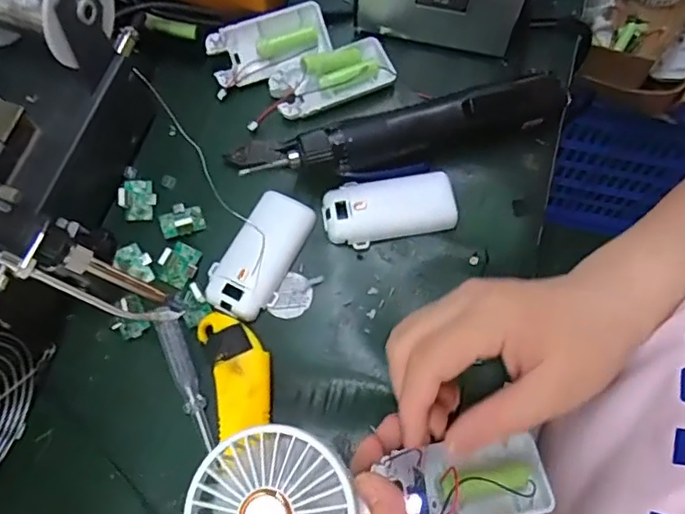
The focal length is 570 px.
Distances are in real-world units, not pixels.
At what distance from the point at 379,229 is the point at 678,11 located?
2.290 ft

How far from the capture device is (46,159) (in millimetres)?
365

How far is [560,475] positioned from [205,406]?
0.722 ft

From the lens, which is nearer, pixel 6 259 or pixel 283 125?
pixel 6 259

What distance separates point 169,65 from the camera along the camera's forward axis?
0.459 m

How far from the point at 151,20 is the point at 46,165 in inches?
6.48

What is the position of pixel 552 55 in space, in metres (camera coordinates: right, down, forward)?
(0.173, -0.166, 0.468)

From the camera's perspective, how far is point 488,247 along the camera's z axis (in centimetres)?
40.8

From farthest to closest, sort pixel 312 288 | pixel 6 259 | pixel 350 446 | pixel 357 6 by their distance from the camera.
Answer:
pixel 357 6 → pixel 312 288 → pixel 350 446 → pixel 6 259

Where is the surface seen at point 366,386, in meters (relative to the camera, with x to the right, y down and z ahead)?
(0.016, 0.087, 0.384)

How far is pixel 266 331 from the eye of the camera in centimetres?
38.5

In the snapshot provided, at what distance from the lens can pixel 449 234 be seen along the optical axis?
0.411 m

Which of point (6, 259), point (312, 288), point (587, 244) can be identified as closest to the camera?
point (6, 259)

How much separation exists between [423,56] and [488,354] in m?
0.291

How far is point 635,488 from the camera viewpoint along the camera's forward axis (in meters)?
0.269

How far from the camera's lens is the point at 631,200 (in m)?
1.079

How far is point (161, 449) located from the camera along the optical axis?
14.90 inches

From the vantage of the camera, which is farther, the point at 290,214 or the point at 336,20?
the point at 336,20

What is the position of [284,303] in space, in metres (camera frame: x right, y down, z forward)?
(-0.040, 0.032, 0.399)

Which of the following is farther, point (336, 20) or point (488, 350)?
point (336, 20)

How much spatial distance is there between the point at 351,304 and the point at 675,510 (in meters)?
0.218

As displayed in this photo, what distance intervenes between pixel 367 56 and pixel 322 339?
8.98 inches

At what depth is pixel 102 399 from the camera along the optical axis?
38.8 centimetres
